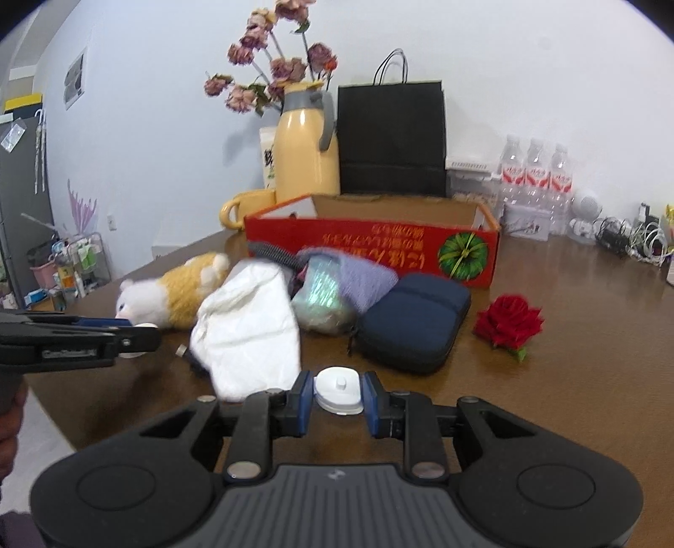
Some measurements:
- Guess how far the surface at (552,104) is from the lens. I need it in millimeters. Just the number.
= 506
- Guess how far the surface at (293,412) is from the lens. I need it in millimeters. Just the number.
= 95
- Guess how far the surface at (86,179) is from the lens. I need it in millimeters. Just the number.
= 1304
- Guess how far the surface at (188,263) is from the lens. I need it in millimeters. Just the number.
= 289
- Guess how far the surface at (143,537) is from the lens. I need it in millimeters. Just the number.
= 32
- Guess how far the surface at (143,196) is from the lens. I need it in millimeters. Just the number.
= 1155
